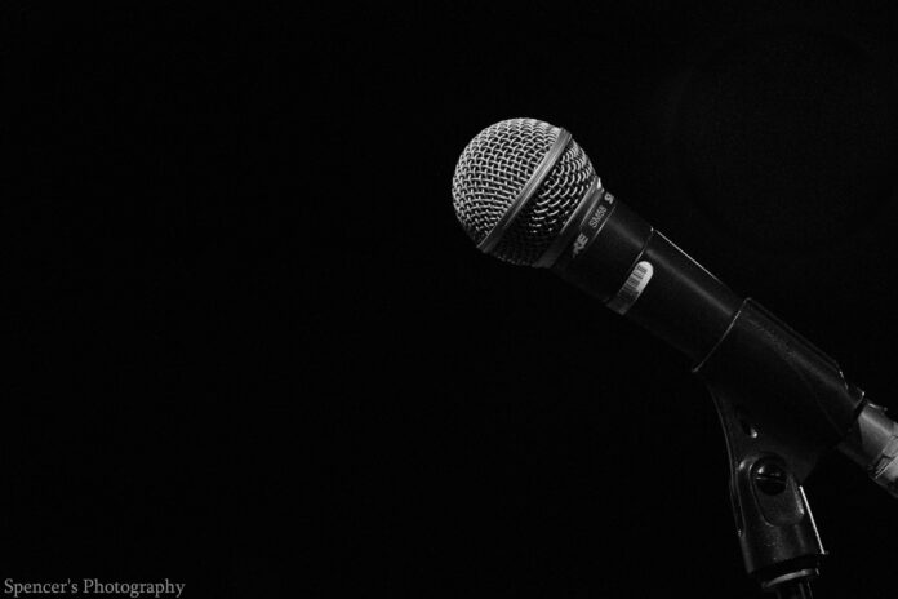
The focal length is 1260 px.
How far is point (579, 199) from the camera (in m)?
0.433
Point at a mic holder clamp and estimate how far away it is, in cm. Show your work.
Position in the image: (776, 439)
Endpoints: (765, 310), (786, 594)
Size in pixels = sqrt((786 - 765)**2 + (594 - 310)**2) = 285 px
True size ~ 10.0 cm
Distance from the camera = focal length * true size / size in pixels = 1260 * 10.0 / 285 = 44.2 cm
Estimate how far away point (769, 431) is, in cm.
44.4
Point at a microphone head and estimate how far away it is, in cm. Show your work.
Position in the image: (519, 187)
Endpoints: (483, 249), (556, 127)
Size in pixels = sqrt((556 - 483)**2 + (249 - 127)**2) = 142 px
True size ~ 5.0 cm
Distance from the camera = focal length * true size / size in pixels = 1260 * 5.0 / 142 = 44.4 cm
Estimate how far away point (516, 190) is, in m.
0.433
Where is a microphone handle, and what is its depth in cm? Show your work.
Position in the image: (643, 276)
Endpoints: (570, 220), (723, 333)
Size in pixels = sqrt((723 - 570)**2 + (333 - 220)**2) = 190 px
True size ~ 6.7 cm
Distance from the camera = focal length * true size / size in pixels = 1260 * 6.7 / 190 = 44.4 cm
